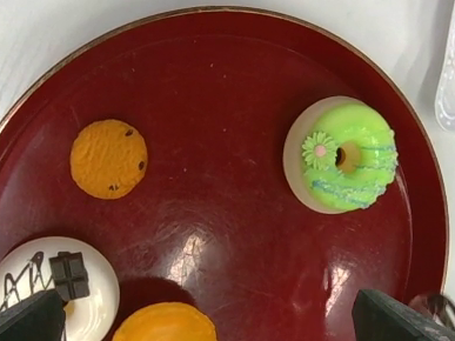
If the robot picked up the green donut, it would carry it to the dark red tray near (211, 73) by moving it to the left in the frame.
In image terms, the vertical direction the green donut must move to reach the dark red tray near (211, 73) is up.
